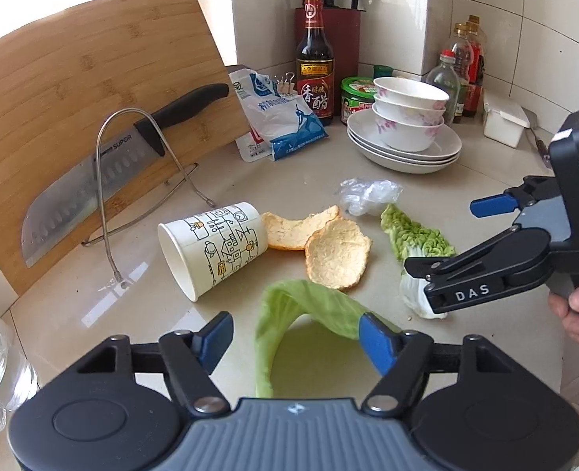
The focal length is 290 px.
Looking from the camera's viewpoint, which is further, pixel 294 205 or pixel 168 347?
pixel 294 205

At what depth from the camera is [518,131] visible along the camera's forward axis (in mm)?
465

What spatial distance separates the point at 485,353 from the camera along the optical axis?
0.250 ft

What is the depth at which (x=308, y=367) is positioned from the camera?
207mm

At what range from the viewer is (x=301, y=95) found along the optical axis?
0.491 m

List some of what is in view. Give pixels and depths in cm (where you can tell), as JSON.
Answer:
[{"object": "white box", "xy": [500, 121], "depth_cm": 48.1}, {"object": "salt bag", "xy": [276, 121], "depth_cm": 42.2}, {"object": "tipped paper cup", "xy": [213, 247], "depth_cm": 23.7}, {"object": "cutting board", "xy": [83, 101], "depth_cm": 22.2}, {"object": "pale green cabbage leaf", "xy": [299, 303]}, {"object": "knife", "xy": [106, 168], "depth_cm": 24.8}]

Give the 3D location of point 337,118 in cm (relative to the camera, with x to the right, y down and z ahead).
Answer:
(9.4, -23.6, 55.5)

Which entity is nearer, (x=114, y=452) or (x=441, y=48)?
(x=114, y=452)

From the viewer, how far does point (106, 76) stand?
0.236 m

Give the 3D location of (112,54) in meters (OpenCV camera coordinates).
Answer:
(-0.195, -0.201, 0.235)

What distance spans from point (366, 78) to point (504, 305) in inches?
18.97

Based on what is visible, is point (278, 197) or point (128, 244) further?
point (278, 197)

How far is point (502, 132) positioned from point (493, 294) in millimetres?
572

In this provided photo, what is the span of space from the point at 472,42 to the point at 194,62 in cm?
64.0

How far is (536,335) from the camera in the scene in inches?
7.88

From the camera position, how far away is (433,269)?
0.180m

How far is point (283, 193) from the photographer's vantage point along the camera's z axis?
371mm

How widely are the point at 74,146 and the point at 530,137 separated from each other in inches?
37.57
